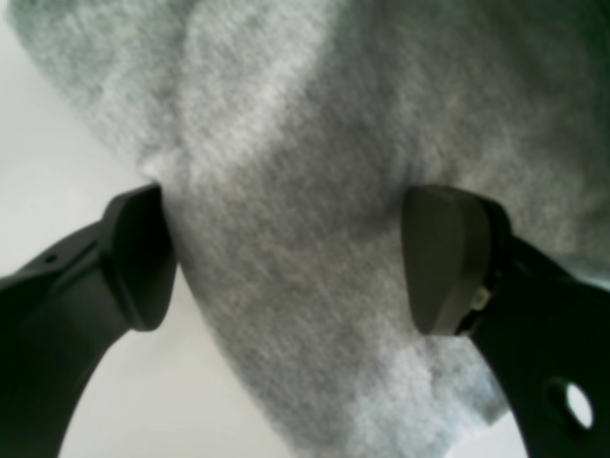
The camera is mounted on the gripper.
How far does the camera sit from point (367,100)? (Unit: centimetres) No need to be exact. 10 centimetres
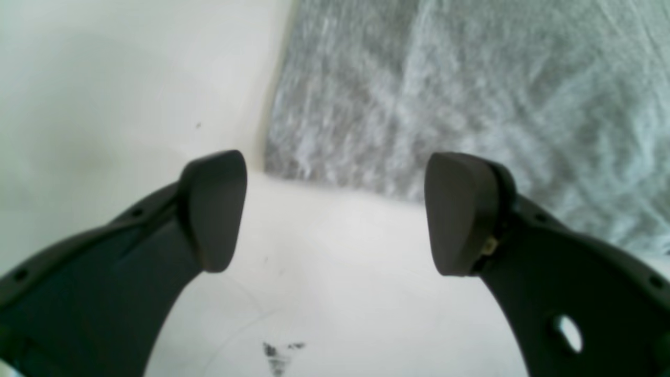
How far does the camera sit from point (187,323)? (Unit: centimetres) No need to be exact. 13 centimetres
